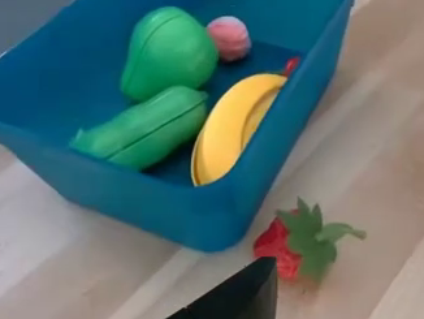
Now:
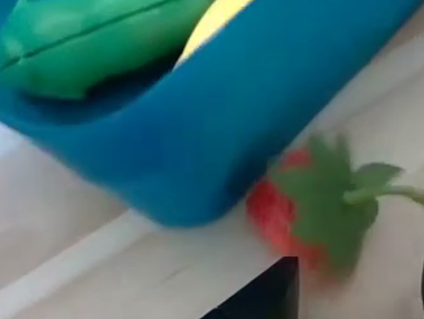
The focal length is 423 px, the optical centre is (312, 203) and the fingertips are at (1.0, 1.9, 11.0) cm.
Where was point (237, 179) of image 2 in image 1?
[250, 214]
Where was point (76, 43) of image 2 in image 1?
[127, 151]
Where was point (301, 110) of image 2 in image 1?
[275, 166]
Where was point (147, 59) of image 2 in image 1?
[169, 151]
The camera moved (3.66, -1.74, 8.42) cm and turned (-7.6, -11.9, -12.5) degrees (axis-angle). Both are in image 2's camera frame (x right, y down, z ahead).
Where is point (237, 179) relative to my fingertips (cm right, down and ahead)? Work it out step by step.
Match in image 1: (250, 214)
Lens distortion: small
Without the rotation = (250, 214) rotated by (7.6, 11.9, 12.5) degrees = (343, 154)
Parallax in x = 343 - 237 = 106 px
Pixels from centre = 343 - 312 = 31 px
Depth = (focal length * move right - pixels from centre * move ahead) / parallax = (423 * 3.66 - 31 * 8.42) / 106 = (1548.18 - 261.02) / 106 = 1287.16 / 106 = 12.1 cm
Right of the camera = (x - centre x) * depth / focal length = (237 - 312) * 12.1 / 423 = -2.1 cm
Down from the camera = (y - centre y) * depth / focal length = (179 - 203) * 12.1 / 423 = -0.7 cm
From the fingertips = (right, down, depth) - fingertips = (-2.1, -0.7, 12.1) - (1.0, 1.9, 11.0) = (-3.1, -2.6, 1.1) cm
Between the fingers? no
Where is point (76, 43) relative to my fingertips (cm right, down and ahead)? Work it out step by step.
Match in image 1: (127, 151)
Lens distortion: small
Without the rotation = (127, 151) rotated by (7.6, 11.9, 12.5) degrees = (241, 69)
Parallax in x = 241 - 76 = 165 px
Pixels from centre = 241 - 312 = -71 px
Depth = (focal length * move right - pixels from centre * move ahead) / parallax = (423 * 3.66 - (-71) * 8.42) / 165 = (1548.18 - (-597.82)) / 165 = 2146 / 165 = 13.0 cm
Right of the camera ≈ -7.4 cm
Down from the camera ≈ -5.0 cm
From the fingertips = (right, down, depth) - fingertips = (-7.4, -5.0, 13.0) - (1.0, 1.9, 11.0) = (-8.4, -6.9, 2.0) cm
Between the fingers? no
